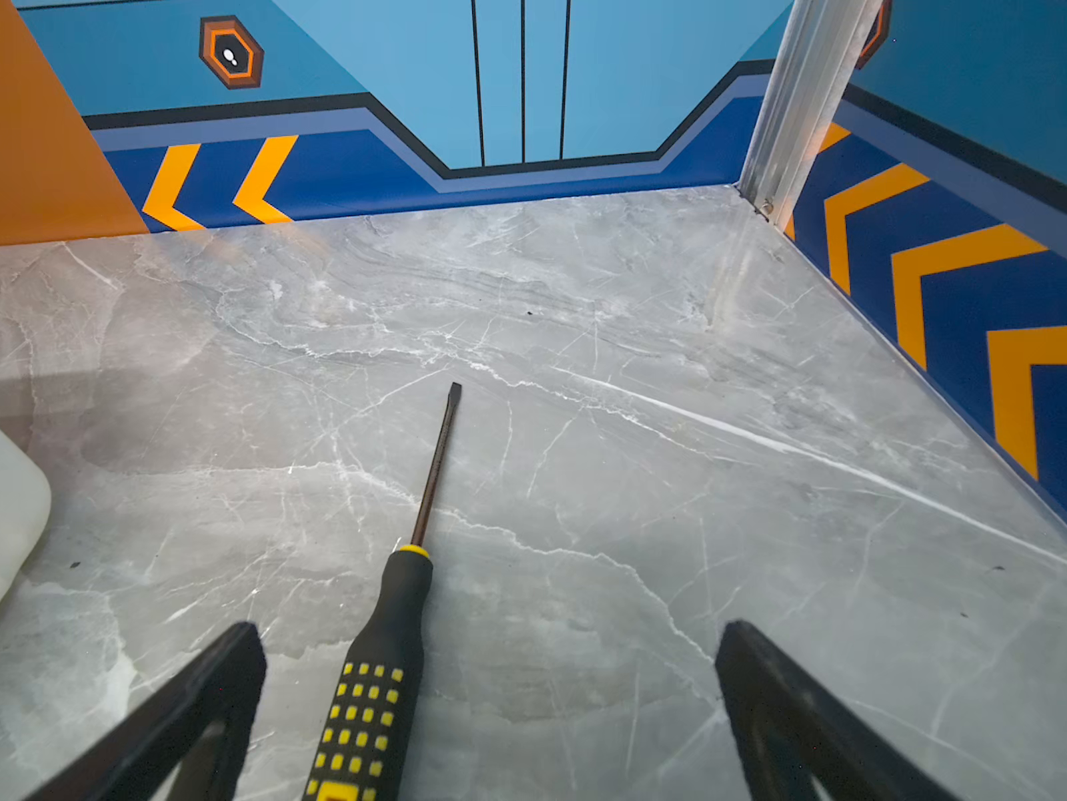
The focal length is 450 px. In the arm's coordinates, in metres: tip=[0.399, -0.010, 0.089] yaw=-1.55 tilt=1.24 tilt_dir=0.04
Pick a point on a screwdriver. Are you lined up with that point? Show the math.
Screwdriver: pixel (359, 760)
Going straight down, the gripper lands at: (509, 725)
Error right in the image ~ -0.042 m
Error up in the image ~ -0.011 m
Image right, in the arm's axes = (cos(yaw), sin(yaw)) = (cos(-1.55), sin(-1.55)) = (0.021, -1.000)
Image up, in the arm's axes = (-sin(yaw), cos(yaw)) = (1.000, 0.021)
Move = error right * image right + error up * image up = -0.042 * (0.021, -1.000) + (-0.011) * (1.000, 0.021) = (-0.012, 0.042) m
Target = tip + move = (0.399, -0.010) + (-0.012, 0.042) = (0.387, 0.032) m
Distance to move = sqrt((-0.012)**2 + 0.042**2) = 0.044 m
Lined up (within 0.02 m)? 0.044 >= 0.02, so no
